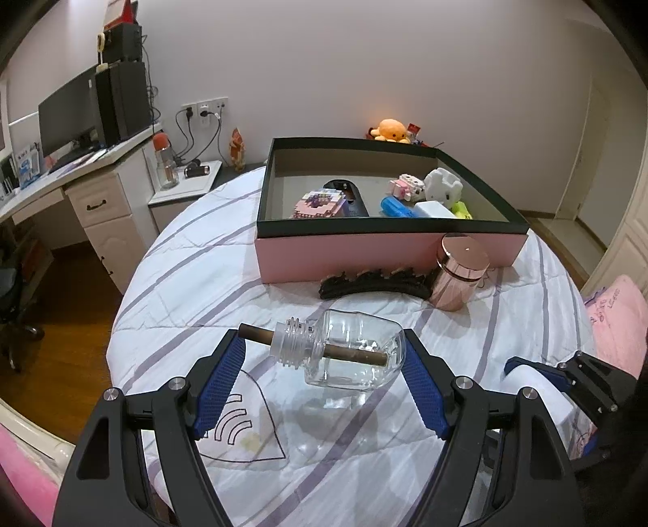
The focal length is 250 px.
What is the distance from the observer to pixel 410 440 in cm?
11.2

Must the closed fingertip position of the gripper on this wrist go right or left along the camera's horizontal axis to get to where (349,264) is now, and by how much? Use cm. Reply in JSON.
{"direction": "right", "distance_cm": 2.5}

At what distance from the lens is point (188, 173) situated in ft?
3.305

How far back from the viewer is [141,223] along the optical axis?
823 mm

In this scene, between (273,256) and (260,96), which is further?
(260,96)

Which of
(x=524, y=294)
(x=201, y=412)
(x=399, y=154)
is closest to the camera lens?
(x=201, y=412)

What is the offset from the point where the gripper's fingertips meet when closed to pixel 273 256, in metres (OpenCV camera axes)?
(-0.033, -0.042, 0.055)

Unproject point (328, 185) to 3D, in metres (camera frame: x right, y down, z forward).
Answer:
(0.013, -0.101, 0.300)

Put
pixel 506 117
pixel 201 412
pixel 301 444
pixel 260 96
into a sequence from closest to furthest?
1. pixel 201 412
2. pixel 301 444
3. pixel 260 96
4. pixel 506 117

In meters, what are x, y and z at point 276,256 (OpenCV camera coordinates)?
(-0.031, -0.008, 0.185)

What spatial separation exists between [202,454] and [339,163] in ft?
1.260

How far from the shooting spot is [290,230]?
0.570ft

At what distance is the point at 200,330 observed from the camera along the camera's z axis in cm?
16.3

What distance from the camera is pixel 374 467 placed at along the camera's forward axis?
101 millimetres

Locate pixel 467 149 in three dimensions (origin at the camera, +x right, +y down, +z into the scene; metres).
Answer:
(1.046, -0.816, 1.373)

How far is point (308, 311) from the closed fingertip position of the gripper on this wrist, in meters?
0.052

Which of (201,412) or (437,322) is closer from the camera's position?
(201,412)

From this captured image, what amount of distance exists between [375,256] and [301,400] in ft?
0.396

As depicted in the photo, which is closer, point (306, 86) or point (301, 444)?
point (301, 444)

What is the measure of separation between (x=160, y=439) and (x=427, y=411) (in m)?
0.085

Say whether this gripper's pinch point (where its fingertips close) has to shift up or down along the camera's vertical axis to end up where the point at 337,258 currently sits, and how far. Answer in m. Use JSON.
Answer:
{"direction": "up", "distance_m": 0.041}

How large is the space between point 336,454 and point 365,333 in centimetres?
7.4

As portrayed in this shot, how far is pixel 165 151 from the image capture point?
841mm

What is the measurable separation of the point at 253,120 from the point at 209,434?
4.299ft

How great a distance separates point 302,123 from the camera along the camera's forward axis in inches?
45.17

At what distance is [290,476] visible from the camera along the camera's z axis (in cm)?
9.7

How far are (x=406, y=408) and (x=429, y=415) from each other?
2.76 inches
